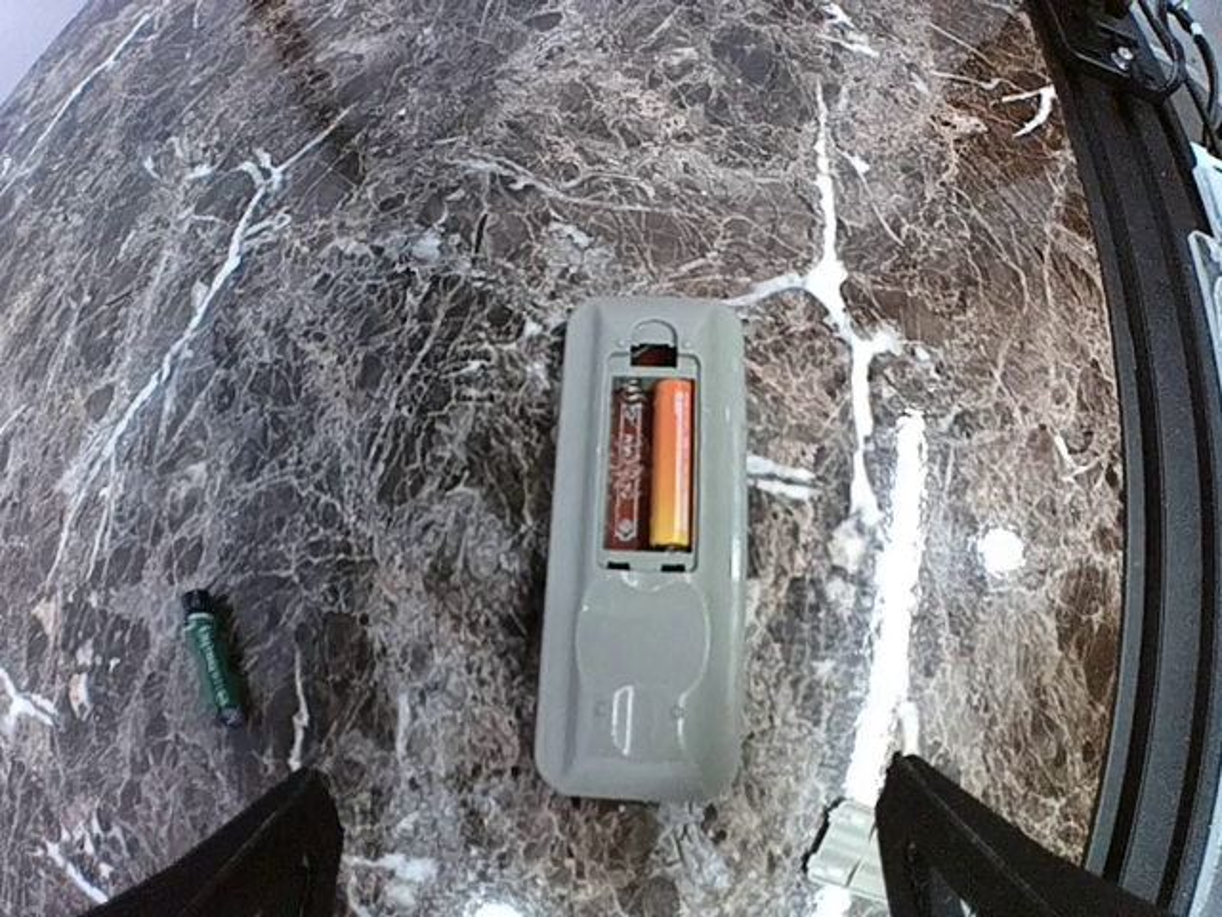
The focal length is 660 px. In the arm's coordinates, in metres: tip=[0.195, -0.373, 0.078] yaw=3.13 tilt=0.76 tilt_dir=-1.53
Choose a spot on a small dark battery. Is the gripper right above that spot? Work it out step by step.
Small dark battery: at (201, 629)
Spot straight below the gripper: (621, 769)
Error right in the image ≈ -0.126 m
Error up in the image ≈ 0.031 m
Image right, in the arm's axes = (cos(yaw), sin(yaw)) = (cos(3.13), sin(3.13)) = (-1.000, 0.012)
Image up, in the arm's axes = (-sin(yaw), cos(yaw)) = (-0.012, -1.000)
Move = error right * image right + error up * image up = -0.126 * (-1.000, 0.012) + 0.031 * (-0.012, -1.000) = (0.126, -0.033) m
New position = tip + move = (0.195, -0.373) + (0.126, -0.033) = (0.321, -0.406) m
Distance to move = sqrt(0.126^2 + (-0.033)^2) = 0.130 m
Lined up (within 0.02 m)? 0.130 >= 0.02, so no
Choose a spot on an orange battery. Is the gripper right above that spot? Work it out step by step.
Orange battery: at (676, 392)
Spot straight below the gripper: (621, 769)
Error right in the image ≈ 0.016 m
Error up in the image ≈ 0.091 m
Image right, in the arm's axes = (cos(yaw), sin(yaw)) = (cos(3.13), sin(3.13)) = (-1.000, 0.012)
Image up, in the arm's axes = (-sin(yaw), cos(yaw)) = (-0.012, -1.000)
Move = error right * image right + error up * image up = 0.016 * (-1.000, 0.012) + 0.091 * (-0.012, -1.000) = (-0.017, -0.091) m
New position = tip + move = (0.195, -0.373) + (-0.017, -0.091) = (0.178, -0.464) m
Distance to move = sqrt((-0.017)^2 + (-0.091)^2) = 0.093 m
Lined up (within 0.02 m)? 0.093 >= 0.02, so no
